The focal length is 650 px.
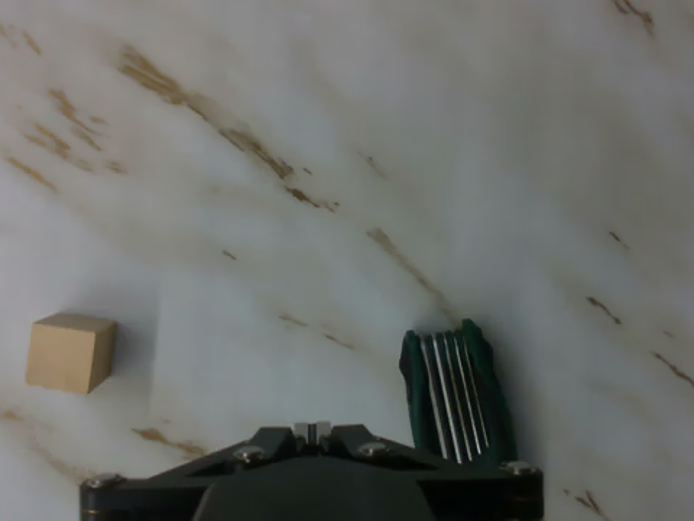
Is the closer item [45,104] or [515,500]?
[515,500]

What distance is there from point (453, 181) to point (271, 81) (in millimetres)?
103

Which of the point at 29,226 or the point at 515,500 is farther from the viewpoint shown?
the point at 29,226

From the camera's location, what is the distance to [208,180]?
0.324 meters

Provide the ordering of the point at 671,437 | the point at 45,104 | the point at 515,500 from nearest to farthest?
the point at 515,500
the point at 45,104
the point at 671,437

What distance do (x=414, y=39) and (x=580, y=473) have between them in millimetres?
235

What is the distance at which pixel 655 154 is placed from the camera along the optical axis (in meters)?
0.329

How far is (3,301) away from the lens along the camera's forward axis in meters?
0.327

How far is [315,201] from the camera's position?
32.7 cm

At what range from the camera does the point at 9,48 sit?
1.035ft

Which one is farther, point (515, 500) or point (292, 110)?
point (292, 110)

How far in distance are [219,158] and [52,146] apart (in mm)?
83

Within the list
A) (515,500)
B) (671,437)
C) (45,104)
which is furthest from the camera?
(671,437)

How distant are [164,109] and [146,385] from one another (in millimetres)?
140

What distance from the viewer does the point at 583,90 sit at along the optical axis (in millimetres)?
326

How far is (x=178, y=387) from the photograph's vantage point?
1.093 feet

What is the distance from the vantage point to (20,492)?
1.100 feet

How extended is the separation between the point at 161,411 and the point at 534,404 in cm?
19.1

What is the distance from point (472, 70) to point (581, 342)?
5.80 inches

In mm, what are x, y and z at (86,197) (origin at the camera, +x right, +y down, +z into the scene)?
(-131, -32, 323)

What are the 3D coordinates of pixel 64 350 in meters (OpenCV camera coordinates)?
(-0.131, 0.042, 0.301)

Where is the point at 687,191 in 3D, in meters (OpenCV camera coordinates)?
(0.169, -0.034, 0.332)

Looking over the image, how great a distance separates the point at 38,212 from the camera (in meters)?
0.323
